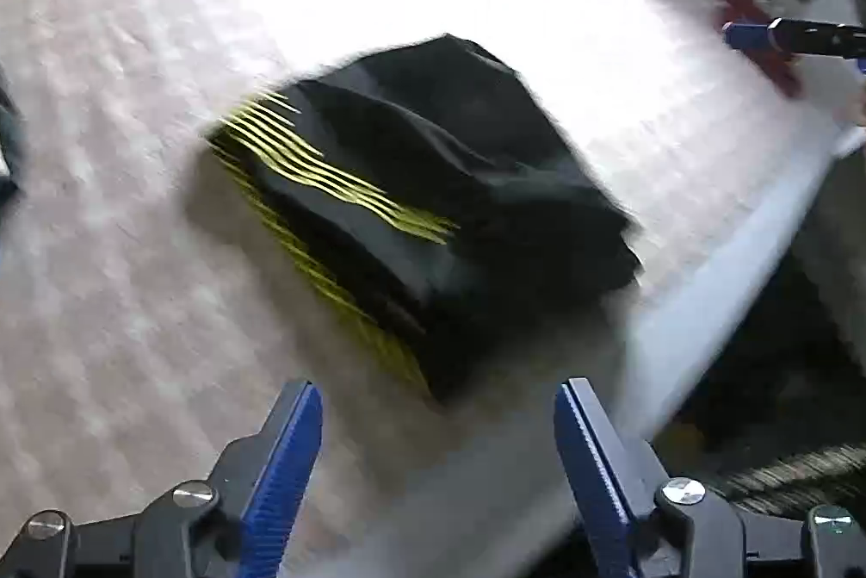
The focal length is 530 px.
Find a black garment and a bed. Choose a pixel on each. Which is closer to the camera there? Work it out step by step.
Black garment: at (448, 183), depth ≈ 33.2 cm
Bed: at (127, 270), depth ≈ 27.0 cm
Compare the depths: 27.0 < 33.2
Closer: bed
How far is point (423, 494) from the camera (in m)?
0.278
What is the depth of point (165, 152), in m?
0.321
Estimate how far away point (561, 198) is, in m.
0.332
